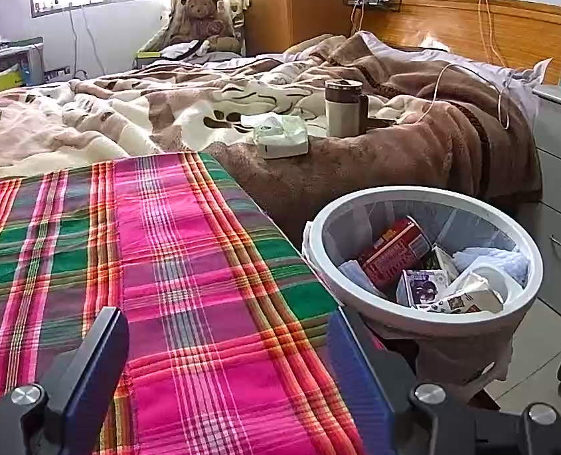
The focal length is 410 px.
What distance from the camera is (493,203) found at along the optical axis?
987 millimetres

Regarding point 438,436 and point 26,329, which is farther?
point 26,329

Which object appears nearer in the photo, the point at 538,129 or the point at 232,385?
the point at 232,385

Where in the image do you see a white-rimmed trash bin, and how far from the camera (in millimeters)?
(435, 319), 286 millimeters

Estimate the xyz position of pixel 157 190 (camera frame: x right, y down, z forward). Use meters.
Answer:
(-0.151, -0.046, 0.484)

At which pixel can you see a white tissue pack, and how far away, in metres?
[283, 135], 0.758 metres

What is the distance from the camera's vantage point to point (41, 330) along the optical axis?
0.269 m

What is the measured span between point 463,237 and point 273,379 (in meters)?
0.327

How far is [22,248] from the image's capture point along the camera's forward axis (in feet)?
1.196

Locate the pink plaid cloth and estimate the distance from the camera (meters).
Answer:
(77, 308), 0.295 meters

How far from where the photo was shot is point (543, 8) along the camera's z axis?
1.066m

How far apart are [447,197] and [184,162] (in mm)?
357

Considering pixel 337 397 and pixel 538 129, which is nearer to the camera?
pixel 337 397

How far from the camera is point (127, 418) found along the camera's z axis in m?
0.210

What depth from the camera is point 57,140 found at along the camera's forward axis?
831 mm

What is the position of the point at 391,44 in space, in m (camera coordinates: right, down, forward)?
(0.594, -0.928, 1.908)

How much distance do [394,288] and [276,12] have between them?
84.27 inches

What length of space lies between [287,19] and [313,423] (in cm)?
223.2

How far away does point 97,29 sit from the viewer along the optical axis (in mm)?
2323

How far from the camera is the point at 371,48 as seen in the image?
1.742 m
